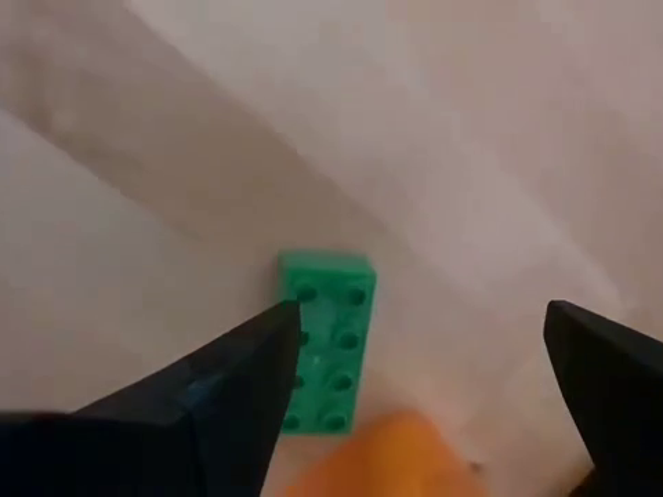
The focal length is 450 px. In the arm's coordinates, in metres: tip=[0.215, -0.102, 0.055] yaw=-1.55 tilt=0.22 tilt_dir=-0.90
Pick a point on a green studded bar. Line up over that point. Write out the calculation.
Green studded bar: at (326, 338)
Where the gripper would land: (381, 260)
Gap right in the image ≈ -0.023 m
Gap up in the image ≈ -0.021 m
Image right, in the arm's axes = (cos(yaw), sin(yaw)) = (cos(-1.55), sin(-1.55)) = (0.021, -1.000)
Image up, in the arm's axes = (-sin(yaw), cos(yaw)) = (1.000, 0.021)
Move = gap right × image right + gap up × image up = -0.023 × (0.021, -1.000) + (-0.021) × (1.000, 0.021) = (-0.021, 0.023) m
Goal = tip + move = (0.215, -0.102) + (-0.021, 0.023) = (0.194, -0.079) m
Distance to move = √((-0.021)² + 0.023²) = 0.031 m
Lined up already (within 0.02 m)? 0.031 ≥ 0.02, so no
